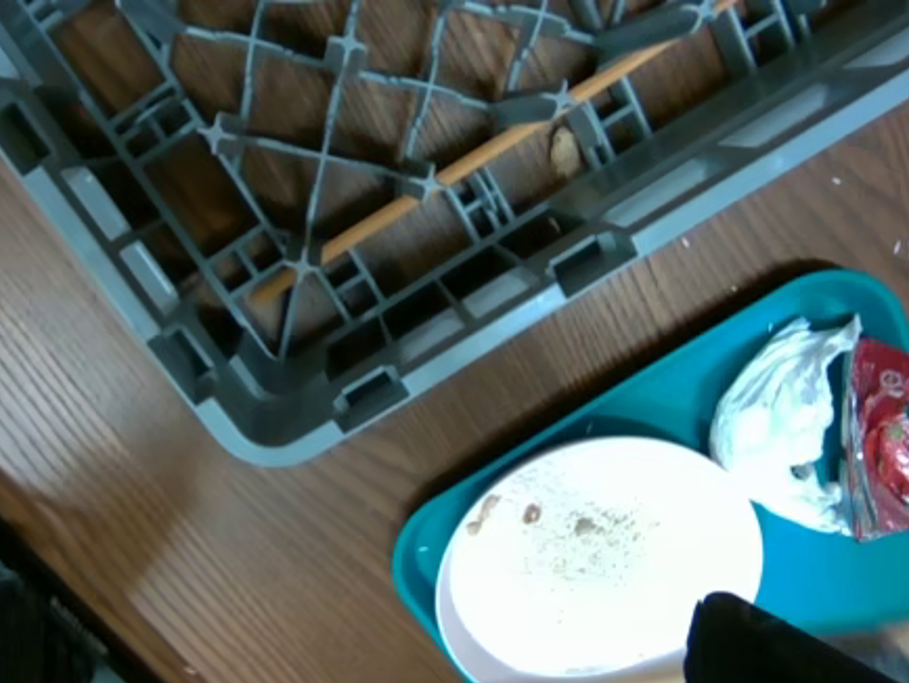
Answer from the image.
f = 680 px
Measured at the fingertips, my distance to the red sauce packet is 41 centimetres.
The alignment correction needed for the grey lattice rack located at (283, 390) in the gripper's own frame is 4 centimetres to the left and 7 centimetres down.
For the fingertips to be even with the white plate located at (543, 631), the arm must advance 23 centimetres.
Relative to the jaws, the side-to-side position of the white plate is 11 centimetres to the right.
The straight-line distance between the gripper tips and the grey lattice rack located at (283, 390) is 21 centimetres.
